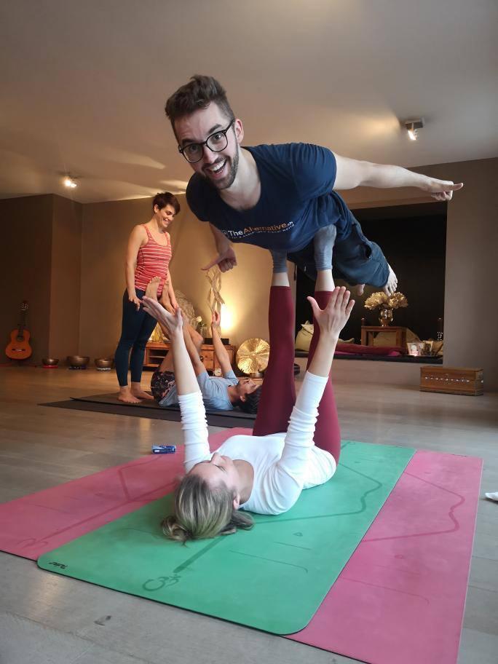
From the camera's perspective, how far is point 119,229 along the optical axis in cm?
815

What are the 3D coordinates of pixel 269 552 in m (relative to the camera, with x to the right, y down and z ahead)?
(0.06, 0.59, 1.37)

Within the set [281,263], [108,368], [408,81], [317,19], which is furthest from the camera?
[108,368]

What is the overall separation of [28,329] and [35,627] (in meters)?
7.69

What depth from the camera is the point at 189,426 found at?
164 cm

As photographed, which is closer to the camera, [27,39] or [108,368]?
[27,39]

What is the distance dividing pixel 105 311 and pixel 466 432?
635 cm

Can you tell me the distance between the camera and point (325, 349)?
1.55 meters

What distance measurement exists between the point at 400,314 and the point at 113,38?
588 centimetres

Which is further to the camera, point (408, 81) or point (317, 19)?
point (408, 81)

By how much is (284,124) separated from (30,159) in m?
3.27

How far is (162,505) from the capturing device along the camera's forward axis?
173 centimetres

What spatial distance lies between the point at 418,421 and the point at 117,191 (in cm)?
588

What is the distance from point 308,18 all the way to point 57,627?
11.8ft

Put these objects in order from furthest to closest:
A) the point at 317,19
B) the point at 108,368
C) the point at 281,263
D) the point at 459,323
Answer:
the point at 108,368 > the point at 459,323 > the point at 317,19 > the point at 281,263

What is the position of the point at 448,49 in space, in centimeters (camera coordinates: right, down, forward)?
(144, -203, 369)

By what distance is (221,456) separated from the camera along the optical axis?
1572mm

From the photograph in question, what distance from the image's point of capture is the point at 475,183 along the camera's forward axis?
5871 millimetres

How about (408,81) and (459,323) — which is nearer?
(408,81)

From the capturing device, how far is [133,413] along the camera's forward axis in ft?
11.7

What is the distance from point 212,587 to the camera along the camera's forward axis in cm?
118

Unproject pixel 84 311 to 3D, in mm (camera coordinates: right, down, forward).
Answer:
(-2717, -342, 8445)

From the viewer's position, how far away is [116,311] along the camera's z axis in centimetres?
814
